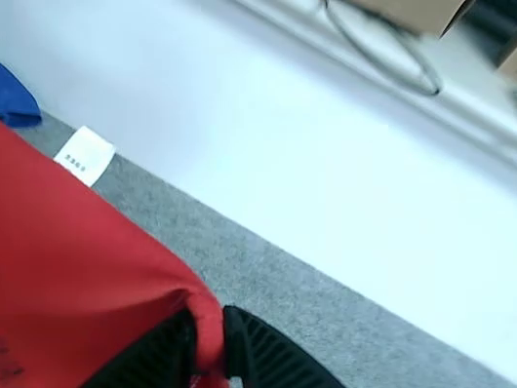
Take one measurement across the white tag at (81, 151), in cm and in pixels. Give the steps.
Physical size ≈ 5.5 cm
Edge pixels: (68, 141), (104, 169)
Size in pixels = √((104 - 68)² + (169 - 141)²) = 46 px
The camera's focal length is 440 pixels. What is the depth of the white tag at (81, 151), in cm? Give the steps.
Depth = focal length · physical size / size in pixels = 440 · 5.5 / 46 = 52.6 cm
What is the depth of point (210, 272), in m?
0.484
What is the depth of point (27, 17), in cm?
48.6
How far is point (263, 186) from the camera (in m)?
0.487
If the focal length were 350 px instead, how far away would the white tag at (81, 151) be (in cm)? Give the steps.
Depth = focal length · physical size / size in pixels = 350 · 5.5 / 46 = 41.8 cm
